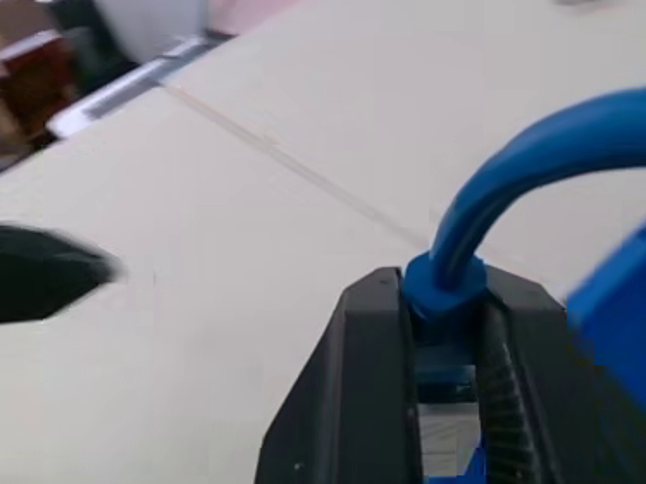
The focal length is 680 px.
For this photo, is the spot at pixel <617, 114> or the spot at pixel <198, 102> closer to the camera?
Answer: the spot at pixel <617, 114>
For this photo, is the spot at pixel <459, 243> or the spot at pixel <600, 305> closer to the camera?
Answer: the spot at pixel <459, 243>
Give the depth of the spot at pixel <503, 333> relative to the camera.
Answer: 3.0 inches
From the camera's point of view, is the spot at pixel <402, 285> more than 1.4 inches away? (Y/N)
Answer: Y
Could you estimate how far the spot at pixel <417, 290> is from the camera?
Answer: 3.4 inches
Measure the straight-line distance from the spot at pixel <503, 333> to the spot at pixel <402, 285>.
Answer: 0.6 inches
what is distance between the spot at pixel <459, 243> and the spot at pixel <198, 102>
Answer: 24.8 inches
